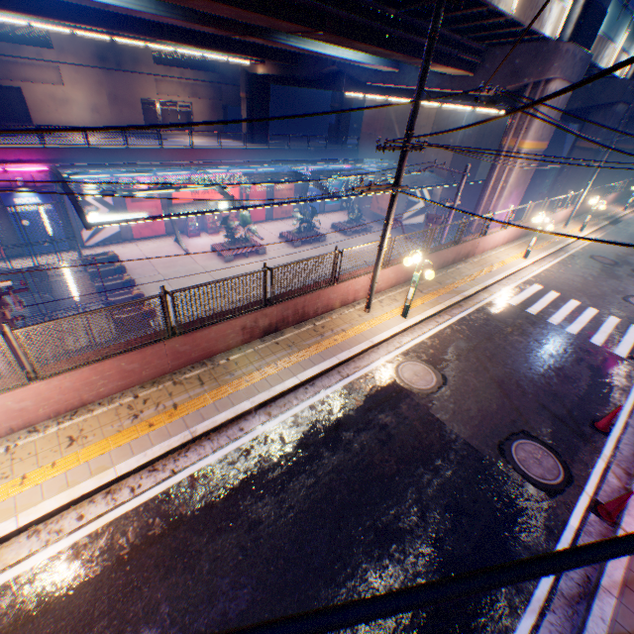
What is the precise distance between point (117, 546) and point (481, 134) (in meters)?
39.4

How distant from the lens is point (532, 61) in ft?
52.2

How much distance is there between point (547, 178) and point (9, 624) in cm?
7330

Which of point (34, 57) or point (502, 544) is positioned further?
point (34, 57)

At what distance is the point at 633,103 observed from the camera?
18.6 meters

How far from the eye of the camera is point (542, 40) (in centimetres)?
1573

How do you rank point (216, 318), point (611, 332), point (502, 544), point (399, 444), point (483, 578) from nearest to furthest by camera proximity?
point (483, 578) → point (502, 544) → point (399, 444) → point (216, 318) → point (611, 332)

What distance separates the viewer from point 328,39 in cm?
1269

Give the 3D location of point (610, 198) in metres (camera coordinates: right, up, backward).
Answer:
(29.36, 11.83, -31.69)

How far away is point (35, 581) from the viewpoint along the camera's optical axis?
15.0 ft

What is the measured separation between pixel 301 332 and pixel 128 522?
5.94 meters

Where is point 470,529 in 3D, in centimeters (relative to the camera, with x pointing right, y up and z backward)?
(280, -389, -580)

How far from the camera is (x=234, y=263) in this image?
85.6 ft

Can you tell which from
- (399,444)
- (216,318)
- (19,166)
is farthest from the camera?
(19,166)

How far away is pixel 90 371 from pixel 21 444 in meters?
1.68

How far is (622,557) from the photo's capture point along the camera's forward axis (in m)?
5.50

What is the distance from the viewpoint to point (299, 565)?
200 inches

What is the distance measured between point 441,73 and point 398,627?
993 inches

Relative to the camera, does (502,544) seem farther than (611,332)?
No

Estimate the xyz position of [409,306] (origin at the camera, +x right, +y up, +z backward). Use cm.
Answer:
(311, 35, -1065)

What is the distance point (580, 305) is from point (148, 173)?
78.5 feet

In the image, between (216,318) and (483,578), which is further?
(216,318)

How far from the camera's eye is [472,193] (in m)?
36.2
